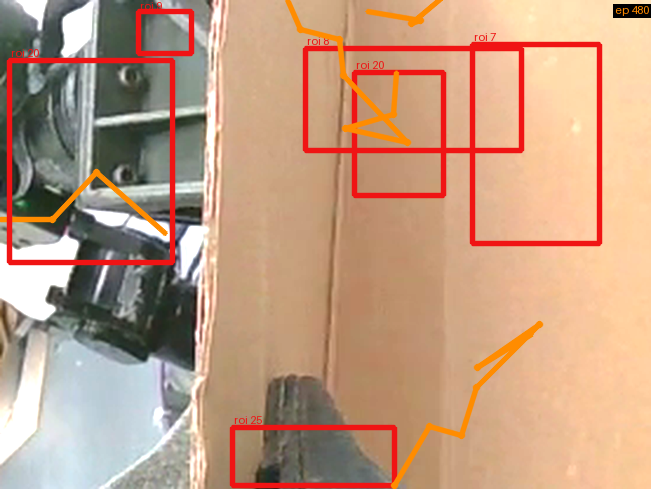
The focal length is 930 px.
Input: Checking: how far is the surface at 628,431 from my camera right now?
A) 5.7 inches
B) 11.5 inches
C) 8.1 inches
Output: C
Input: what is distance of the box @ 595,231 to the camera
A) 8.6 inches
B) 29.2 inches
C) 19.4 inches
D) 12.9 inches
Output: A
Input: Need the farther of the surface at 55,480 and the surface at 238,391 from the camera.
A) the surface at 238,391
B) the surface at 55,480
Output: B
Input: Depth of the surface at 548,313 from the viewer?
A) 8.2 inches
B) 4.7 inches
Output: A
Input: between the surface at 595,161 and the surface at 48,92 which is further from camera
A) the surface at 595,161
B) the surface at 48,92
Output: B
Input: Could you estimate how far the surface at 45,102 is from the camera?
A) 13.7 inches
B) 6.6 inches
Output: A
